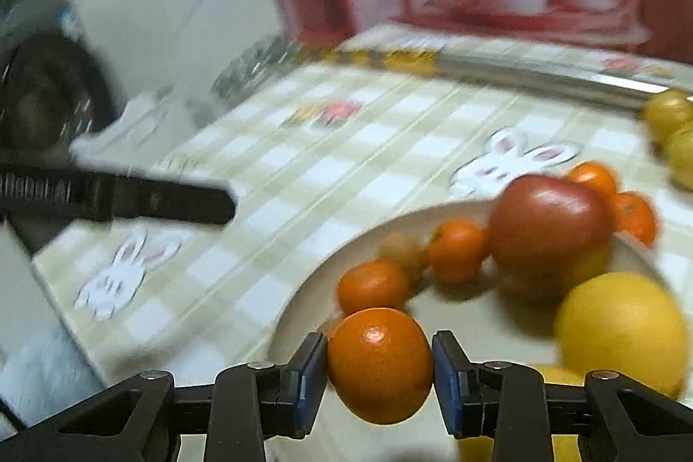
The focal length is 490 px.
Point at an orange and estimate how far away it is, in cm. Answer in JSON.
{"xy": [378, 357], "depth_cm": 11.9}
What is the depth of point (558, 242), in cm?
21.4
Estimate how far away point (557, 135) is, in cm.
38.1
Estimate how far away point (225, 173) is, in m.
0.458
